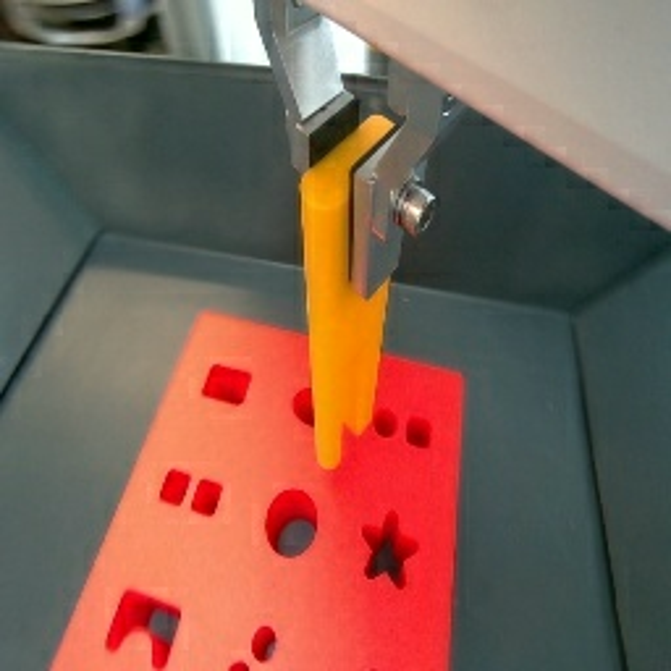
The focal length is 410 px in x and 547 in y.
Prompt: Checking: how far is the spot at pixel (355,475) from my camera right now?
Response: It's roughly 291 mm from the lens.

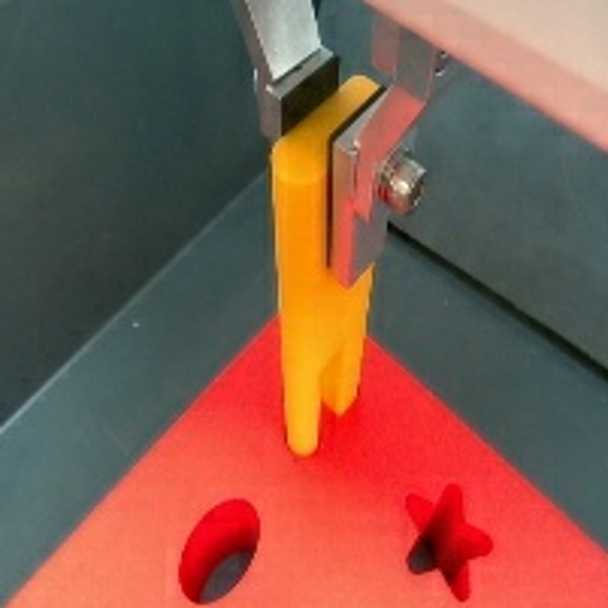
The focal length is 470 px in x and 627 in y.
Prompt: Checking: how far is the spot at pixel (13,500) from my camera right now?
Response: It's roughly 245 mm from the lens.

